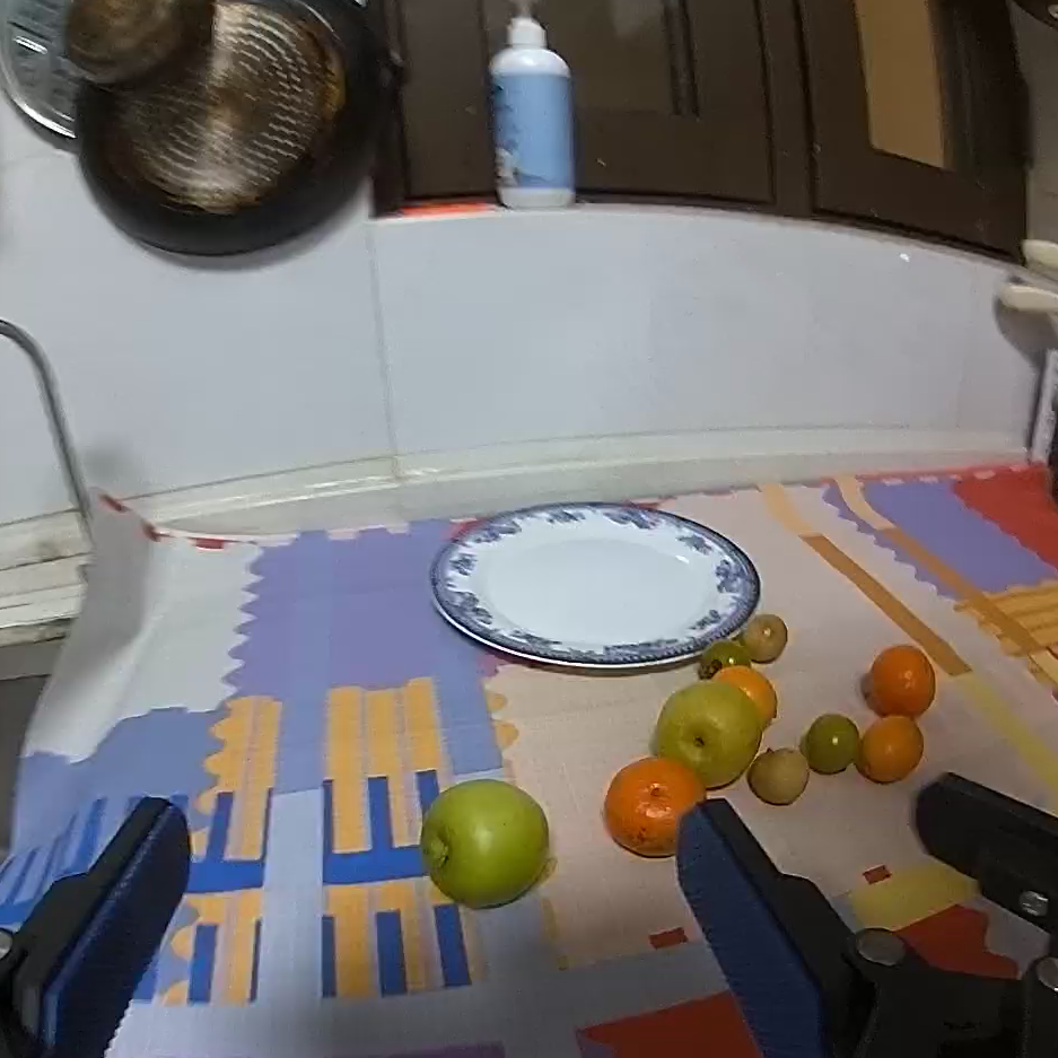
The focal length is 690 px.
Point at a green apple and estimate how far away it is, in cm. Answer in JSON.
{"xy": [483, 842], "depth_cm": 23.9}
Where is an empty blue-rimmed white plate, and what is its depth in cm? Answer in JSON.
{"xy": [594, 580], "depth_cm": 46.0}
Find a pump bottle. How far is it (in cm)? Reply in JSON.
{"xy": [534, 117], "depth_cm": 40.8}
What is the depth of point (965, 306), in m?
0.485
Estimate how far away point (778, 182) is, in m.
0.486
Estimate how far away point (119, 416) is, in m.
0.491
